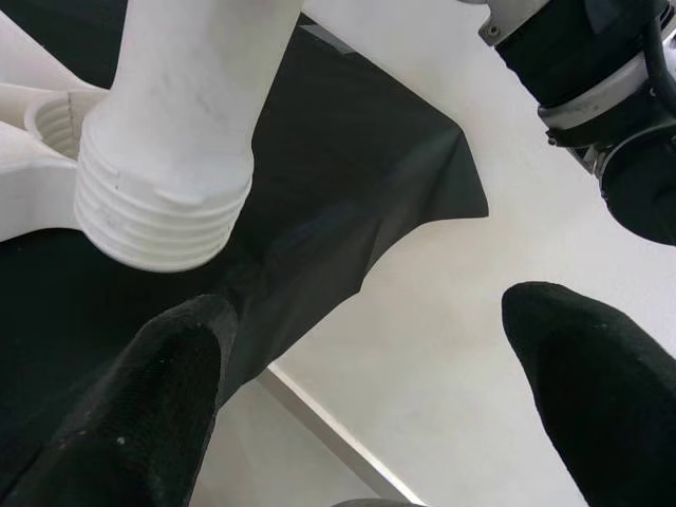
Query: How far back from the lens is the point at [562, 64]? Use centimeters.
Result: approximately 19.1 centimetres
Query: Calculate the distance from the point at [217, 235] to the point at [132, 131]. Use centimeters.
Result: approximately 5.5 centimetres
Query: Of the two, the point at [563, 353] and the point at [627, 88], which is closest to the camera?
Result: the point at [563, 353]
